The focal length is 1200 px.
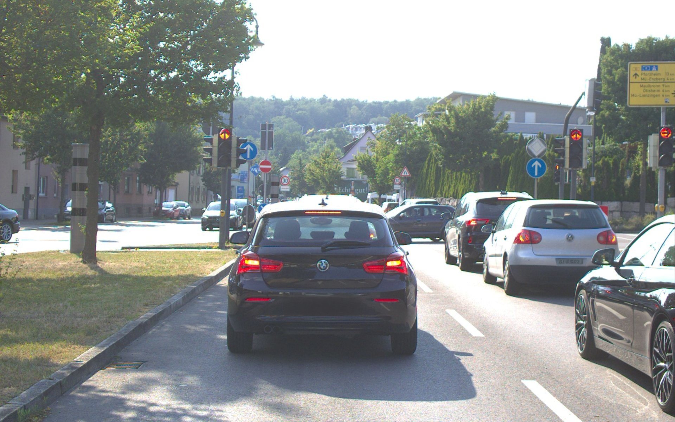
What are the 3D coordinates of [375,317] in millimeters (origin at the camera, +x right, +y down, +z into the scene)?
(352, 967, 10586)

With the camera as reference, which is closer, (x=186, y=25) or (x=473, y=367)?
(x=473, y=367)

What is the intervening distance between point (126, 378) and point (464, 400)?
109 inches

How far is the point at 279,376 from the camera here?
10.1m

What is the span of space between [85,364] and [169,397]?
119 centimetres

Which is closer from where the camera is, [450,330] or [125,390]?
[125,390]

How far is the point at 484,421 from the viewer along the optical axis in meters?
8.14

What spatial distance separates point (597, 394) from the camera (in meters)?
9.28

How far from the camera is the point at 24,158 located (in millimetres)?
71530

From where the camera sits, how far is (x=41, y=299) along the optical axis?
612 inches

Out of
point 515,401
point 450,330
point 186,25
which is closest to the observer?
point 515,401

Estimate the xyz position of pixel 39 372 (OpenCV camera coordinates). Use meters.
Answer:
(-2.27, 1.26, 9.21)

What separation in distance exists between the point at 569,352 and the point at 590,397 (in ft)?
8.75

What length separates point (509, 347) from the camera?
12116 millimetres

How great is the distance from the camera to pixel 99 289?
56.8 feet

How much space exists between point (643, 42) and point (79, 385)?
5467cm

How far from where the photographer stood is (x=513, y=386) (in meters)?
9.75

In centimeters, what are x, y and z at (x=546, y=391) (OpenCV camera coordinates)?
(165, 143, 939)

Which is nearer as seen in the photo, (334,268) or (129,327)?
(334,268)

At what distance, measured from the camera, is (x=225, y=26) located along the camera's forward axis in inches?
876

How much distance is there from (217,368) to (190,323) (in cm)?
357

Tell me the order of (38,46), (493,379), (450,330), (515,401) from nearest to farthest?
1. (515,401)
2. (493,379)
3. (38,46)
4. (450,330)

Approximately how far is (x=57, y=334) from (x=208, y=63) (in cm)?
1151
